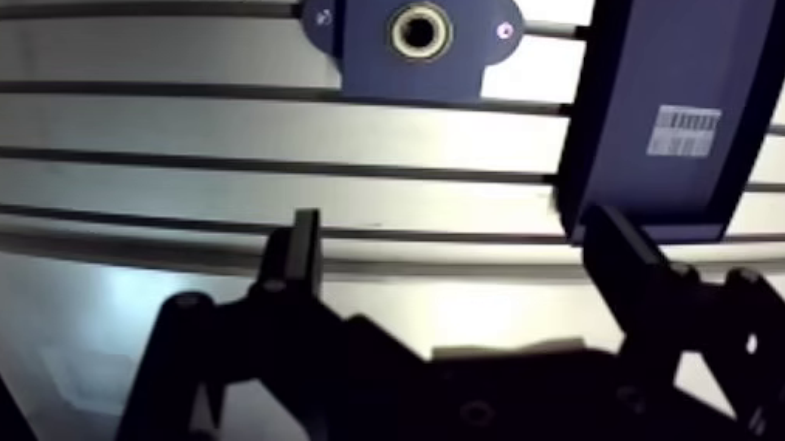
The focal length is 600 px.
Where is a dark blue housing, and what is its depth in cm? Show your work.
Position in the image: (377, 61)
Edge pixels: (300, 19), (524, 33)
Apparent span = √((524 − 300)² + (33 − 19)²) = 224 px
Real span ≈ 12.0 cm
Distance = focal length × real span / apparent span = 600 × 12.0 / 224 = 32.1 cm
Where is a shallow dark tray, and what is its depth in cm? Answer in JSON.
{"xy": [697, 13], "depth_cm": 29.9}
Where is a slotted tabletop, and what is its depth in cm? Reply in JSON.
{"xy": [132, 123], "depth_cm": 34.8}
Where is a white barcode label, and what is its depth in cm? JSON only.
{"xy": [683, 133], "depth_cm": 34.2}
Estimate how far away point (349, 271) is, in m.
0.40
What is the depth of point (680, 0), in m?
0.30
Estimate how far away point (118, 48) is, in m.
0.32
